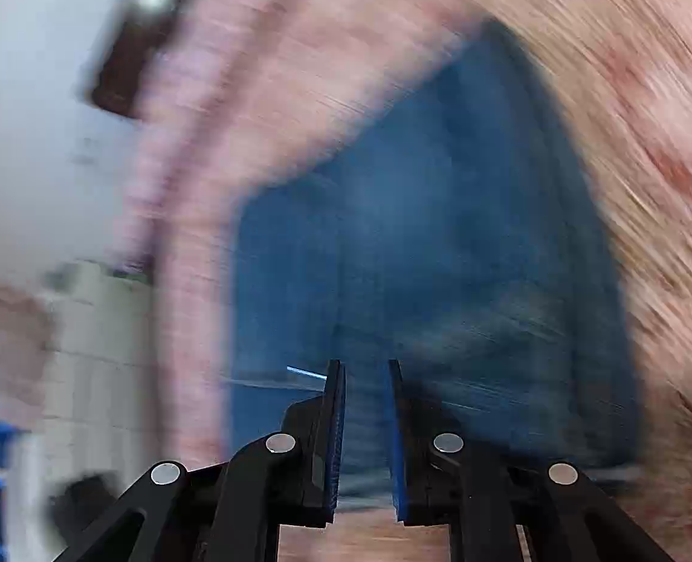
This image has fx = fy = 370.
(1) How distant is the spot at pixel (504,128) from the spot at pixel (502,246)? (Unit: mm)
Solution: Just about 53 millimeters.
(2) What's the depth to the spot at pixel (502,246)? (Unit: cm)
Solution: The depth is 13 centimeters.
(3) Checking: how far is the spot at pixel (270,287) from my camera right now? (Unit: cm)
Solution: Around 25 centimeters.
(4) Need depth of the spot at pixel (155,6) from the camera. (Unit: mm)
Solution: About 1207 millimeters from the camera.
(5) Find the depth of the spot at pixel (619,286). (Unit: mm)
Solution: It's about 104 millimeters away.
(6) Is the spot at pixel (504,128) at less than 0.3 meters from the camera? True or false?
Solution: true
